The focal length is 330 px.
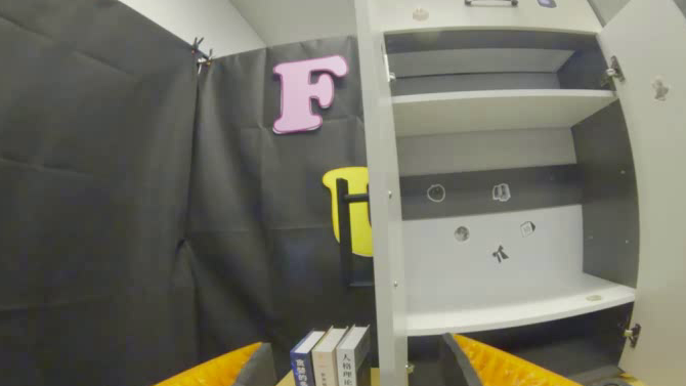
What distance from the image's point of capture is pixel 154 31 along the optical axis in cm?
112.6

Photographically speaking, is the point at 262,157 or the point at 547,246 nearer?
the point at 547,246

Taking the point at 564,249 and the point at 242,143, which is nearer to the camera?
the point at 564,249

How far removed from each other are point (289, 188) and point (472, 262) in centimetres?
61.9

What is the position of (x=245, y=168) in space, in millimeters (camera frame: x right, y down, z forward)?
(-335, -94, 1081)

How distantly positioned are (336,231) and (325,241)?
1.94 inches

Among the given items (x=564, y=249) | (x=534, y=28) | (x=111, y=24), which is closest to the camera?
(x=534, y=28)

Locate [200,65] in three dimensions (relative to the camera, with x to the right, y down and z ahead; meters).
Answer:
(-0.610, -0.609, 1.194)

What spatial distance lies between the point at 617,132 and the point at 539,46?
0.27 meters

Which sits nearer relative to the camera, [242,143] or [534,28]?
[534,28]

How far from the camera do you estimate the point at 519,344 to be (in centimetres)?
65.6

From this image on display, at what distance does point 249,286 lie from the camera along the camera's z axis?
1.03m

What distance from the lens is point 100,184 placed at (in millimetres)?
895

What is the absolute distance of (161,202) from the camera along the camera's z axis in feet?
3.51

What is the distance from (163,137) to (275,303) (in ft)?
2.64

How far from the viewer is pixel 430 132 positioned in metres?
0.71

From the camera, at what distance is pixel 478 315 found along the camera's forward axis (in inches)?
22.35

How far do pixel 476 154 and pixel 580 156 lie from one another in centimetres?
28.7

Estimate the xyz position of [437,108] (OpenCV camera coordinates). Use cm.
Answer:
(16.8, -17.1, 54.7)

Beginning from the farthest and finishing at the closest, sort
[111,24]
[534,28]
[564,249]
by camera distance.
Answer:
[111,24]
[564,249]
[534,28]

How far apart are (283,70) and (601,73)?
3.300 feet

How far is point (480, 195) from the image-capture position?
0.70 metres

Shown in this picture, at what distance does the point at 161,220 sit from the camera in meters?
1.06
